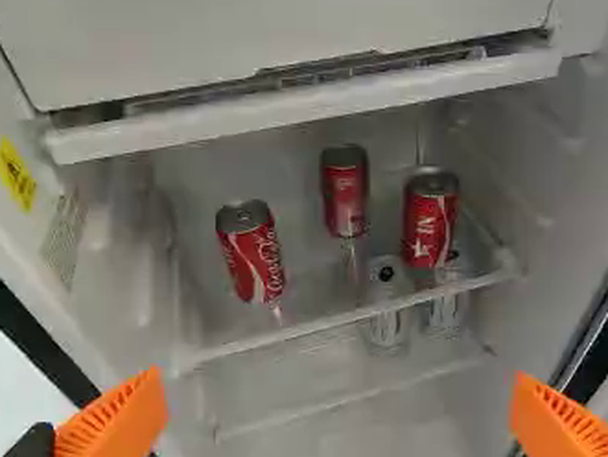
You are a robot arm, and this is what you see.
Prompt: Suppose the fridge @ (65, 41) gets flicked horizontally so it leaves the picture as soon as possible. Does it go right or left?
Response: left

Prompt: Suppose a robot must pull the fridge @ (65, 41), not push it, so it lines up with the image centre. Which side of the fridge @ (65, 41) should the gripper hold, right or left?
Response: right

